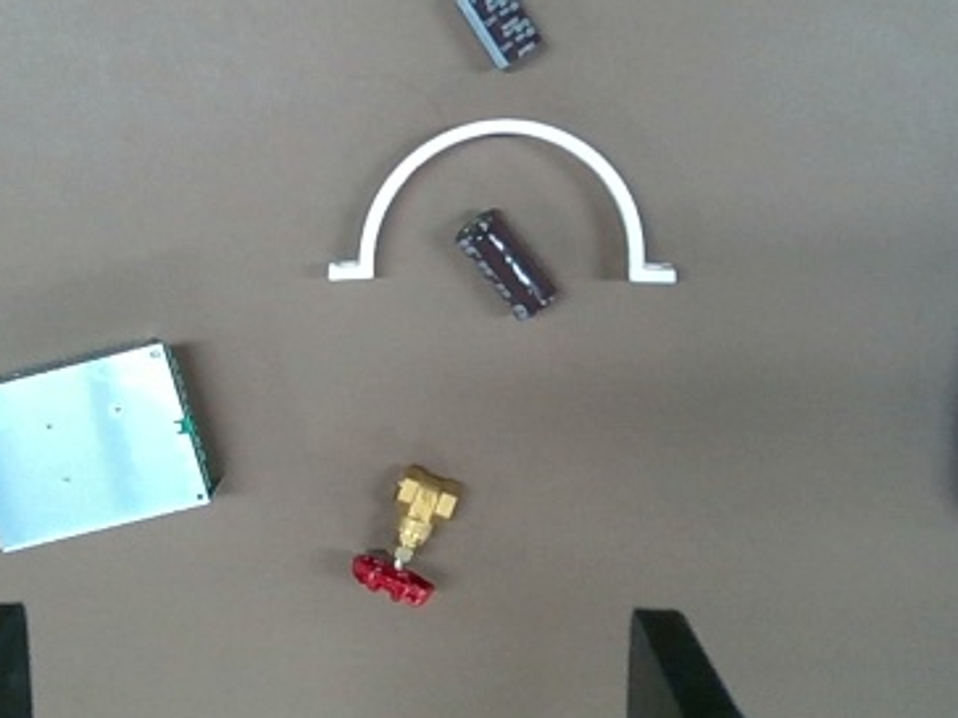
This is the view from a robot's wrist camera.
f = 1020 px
To point straight at the white arc bracket, the robot's hand shifts in its camera picture up.
The axial distance from the jaws to the white arc bracket is forty-two centimetres.
